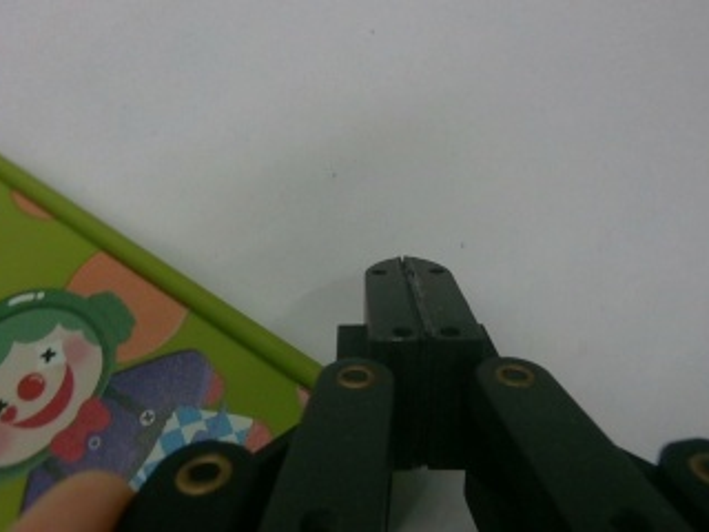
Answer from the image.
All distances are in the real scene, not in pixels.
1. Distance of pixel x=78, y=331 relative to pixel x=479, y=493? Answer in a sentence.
I get 10.1 cm.
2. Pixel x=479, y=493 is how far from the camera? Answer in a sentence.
I'd say 7.1 cm.
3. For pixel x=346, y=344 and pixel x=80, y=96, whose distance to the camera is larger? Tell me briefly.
Pixel x=80, y=96.
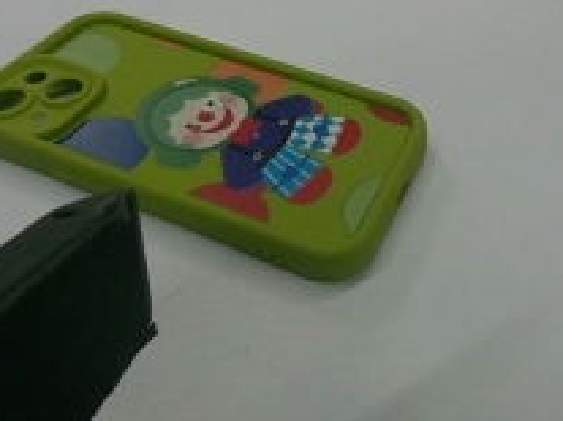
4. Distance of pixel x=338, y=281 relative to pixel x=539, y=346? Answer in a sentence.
I get 6.1 cm.
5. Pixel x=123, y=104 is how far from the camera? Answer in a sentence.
I'd say 21.7 cm.
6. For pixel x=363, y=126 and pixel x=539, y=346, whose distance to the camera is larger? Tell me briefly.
Pixel x=363, y=126.
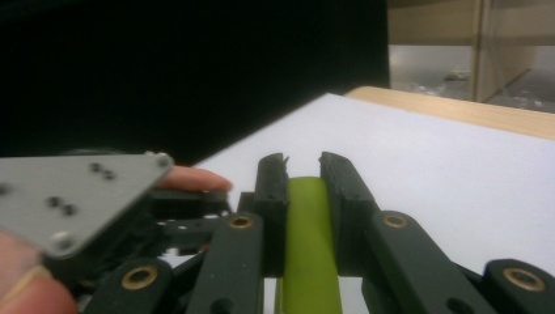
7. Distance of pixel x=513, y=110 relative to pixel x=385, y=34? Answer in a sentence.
I get 102.1 cm.
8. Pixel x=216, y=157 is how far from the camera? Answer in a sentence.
I'd say 50.5 cm.
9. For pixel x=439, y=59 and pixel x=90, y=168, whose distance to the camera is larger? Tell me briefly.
Pixel x=439, y=59.
